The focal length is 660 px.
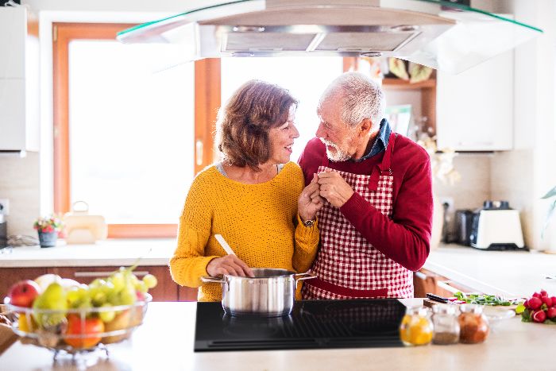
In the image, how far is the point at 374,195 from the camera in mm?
2021

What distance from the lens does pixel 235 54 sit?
5.89 feet

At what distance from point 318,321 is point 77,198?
263 cm

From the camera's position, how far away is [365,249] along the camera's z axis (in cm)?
203

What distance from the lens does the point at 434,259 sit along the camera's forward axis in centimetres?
316

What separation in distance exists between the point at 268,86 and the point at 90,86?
7.26 feet

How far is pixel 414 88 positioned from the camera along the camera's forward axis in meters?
3.84

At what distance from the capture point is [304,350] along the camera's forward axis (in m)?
1.39

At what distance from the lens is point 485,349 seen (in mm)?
1418

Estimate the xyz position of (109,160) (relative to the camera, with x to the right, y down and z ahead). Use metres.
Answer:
(-1.01, -0.15, 3.92)

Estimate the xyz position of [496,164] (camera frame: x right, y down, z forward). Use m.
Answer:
(1.26, -0.12, 3.80)

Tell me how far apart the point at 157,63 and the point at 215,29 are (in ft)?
1.19

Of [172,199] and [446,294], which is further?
[172,199]

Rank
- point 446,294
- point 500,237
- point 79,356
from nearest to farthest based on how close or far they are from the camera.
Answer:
point 79,356 < point 446,294 < point 500,237

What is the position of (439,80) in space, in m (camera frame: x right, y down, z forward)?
(0.86, -0.56, 3.50)

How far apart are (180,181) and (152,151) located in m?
0.25

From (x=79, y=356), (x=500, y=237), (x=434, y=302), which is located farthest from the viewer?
(x=500, y=237)

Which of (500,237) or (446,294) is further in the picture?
(500,237)

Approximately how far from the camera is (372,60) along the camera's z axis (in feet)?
12.4

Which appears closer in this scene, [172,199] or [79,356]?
[79,356]

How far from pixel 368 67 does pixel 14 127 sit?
6.48ft

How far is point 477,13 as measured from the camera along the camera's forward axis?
54.3 inches

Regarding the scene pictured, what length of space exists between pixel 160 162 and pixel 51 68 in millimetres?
830
